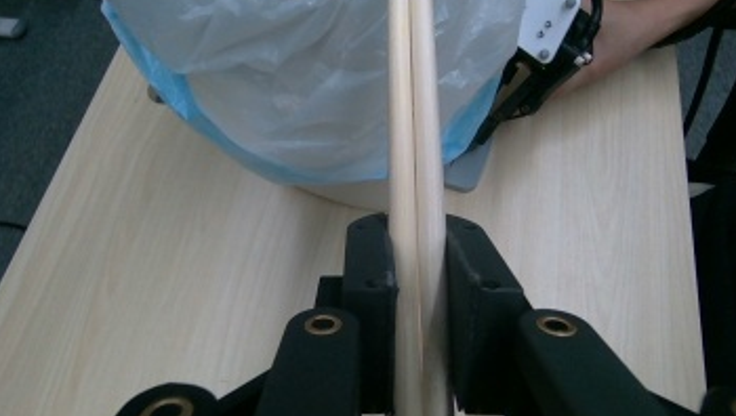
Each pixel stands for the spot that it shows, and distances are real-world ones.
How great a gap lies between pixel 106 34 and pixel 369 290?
1753mm

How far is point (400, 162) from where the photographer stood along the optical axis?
0.349ft

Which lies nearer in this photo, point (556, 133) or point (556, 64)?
point (556, 64)

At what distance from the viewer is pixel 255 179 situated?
438 millimetres

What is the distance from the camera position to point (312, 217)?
1.363ft

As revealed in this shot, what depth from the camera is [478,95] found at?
11.22 inches

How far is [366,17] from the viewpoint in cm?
19.4

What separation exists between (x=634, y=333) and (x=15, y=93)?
69.46 inches

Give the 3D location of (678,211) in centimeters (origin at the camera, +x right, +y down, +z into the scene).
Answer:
(26.1, 0.3, 38.0)

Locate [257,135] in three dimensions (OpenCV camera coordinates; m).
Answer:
(-0.061, -0.040, 0.253)

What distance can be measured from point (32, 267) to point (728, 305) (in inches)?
24.92

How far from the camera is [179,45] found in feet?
0.75

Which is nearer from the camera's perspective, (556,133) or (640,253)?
(640,253)

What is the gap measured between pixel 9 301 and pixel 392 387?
47.3 cm

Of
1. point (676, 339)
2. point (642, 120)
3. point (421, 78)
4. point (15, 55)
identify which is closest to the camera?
point (421, 78)

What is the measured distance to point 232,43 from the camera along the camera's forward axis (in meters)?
0.22

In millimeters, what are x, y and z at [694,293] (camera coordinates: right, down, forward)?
(256, 67, 351)

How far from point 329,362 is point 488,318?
2.8 centimetres

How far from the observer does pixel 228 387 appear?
360 millimetres

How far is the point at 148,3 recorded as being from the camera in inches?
8.51

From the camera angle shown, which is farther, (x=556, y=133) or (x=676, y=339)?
(x=556, y=133)

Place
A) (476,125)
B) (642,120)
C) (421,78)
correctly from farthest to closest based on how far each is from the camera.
1. (642,120)
2. (476,125)
3. (421,78)

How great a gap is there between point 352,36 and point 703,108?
1285mm
